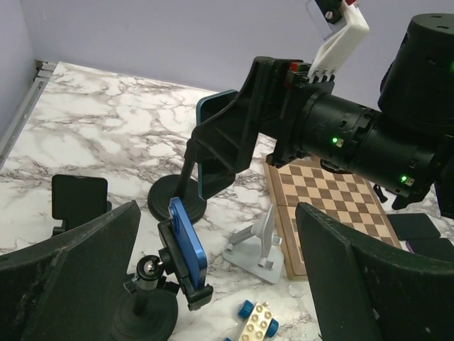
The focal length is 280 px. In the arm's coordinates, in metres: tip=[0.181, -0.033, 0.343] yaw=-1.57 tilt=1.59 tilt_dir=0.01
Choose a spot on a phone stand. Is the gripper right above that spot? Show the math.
Phone stand: pixel (251, 253)
Spot straight below the gripper: (155, 333)
Error right in the image ≈ 0.149 m
Error up in the image ≈ 0.139 m
Image right, in the arm's axes = (cos(yaw), sin(yaw)) = (cos(-1.57), sin(-1.57)) = (0.001, -1.000)
Image up, in the arm's axes = (-sin(yaw), cos(yaw)) = (1.000, 0.001)
Move = error right × image right + error up × image up = 0.149 × (0.001, -1.000) + 0.139 × (1.000, 0.001) = (0.139, -0.149) m
Goal = tip + move = (0.181, -0.033) + (0.139, -0.149) = (0.320, -0.182) m
Length of the move = √(0.139² + (-0.149)²) = 0.204 m
Lined up (within 0.02 m)? 0.204 ≥ 0.02, so no
